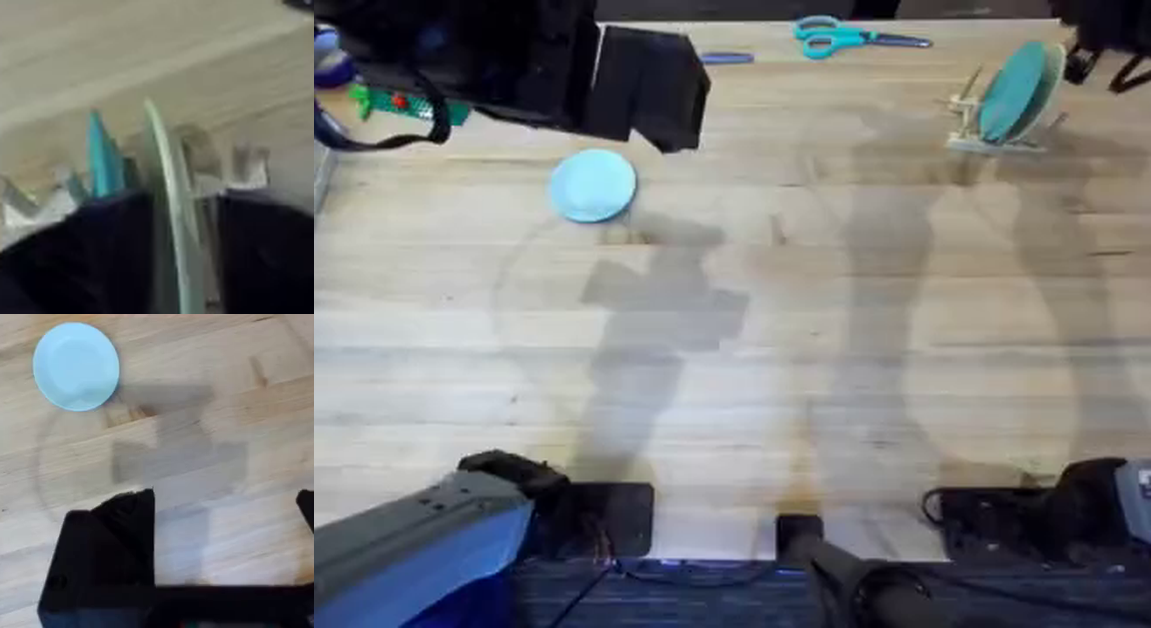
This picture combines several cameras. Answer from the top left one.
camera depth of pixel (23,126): 0.394 metres.
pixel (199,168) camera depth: 0.379 metres.
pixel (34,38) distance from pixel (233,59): 0.106 metres.
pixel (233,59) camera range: 0.395 metres.
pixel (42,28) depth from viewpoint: 0.408 metres.
